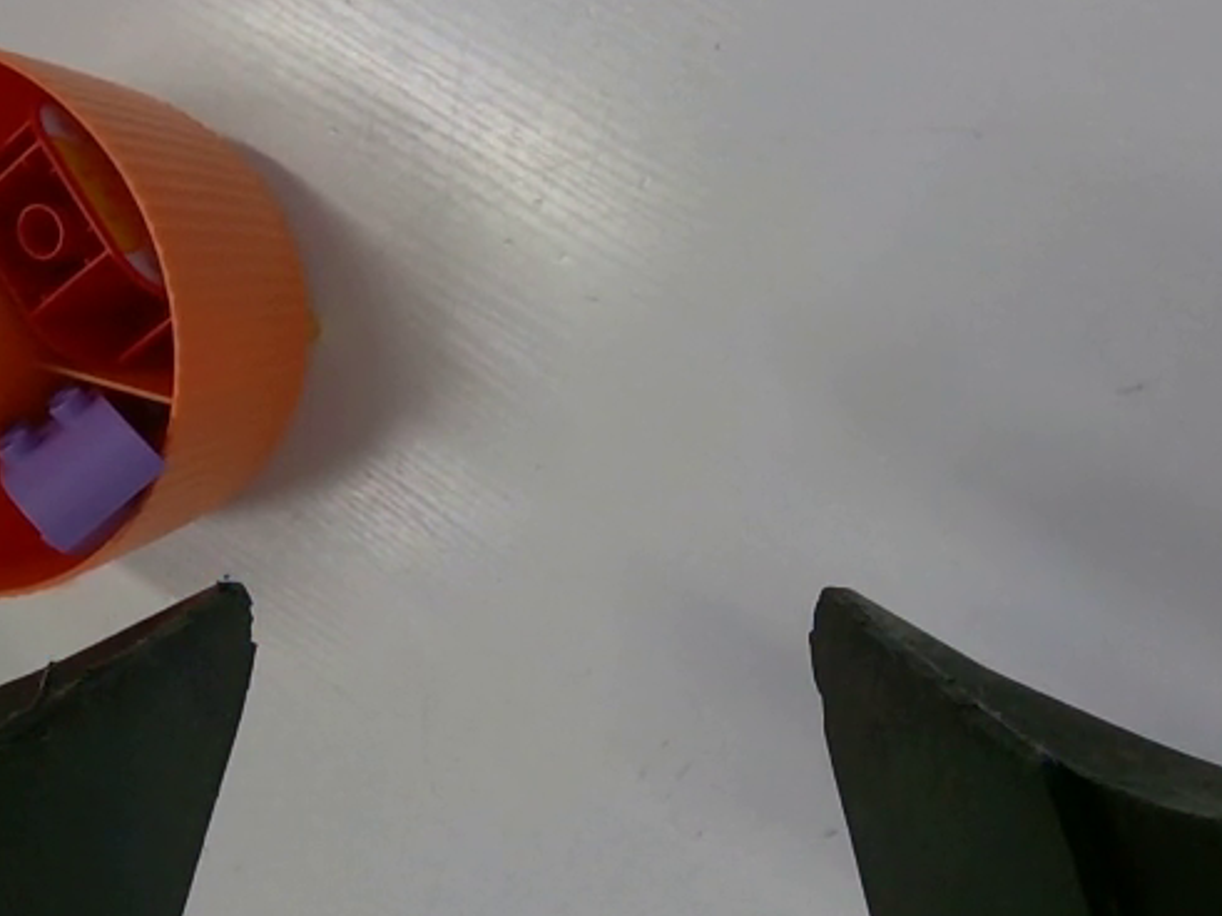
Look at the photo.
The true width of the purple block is 32 millimeters.
